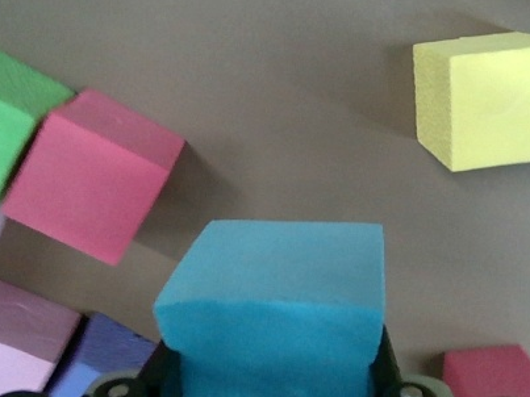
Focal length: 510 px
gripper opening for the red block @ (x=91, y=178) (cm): 6.0
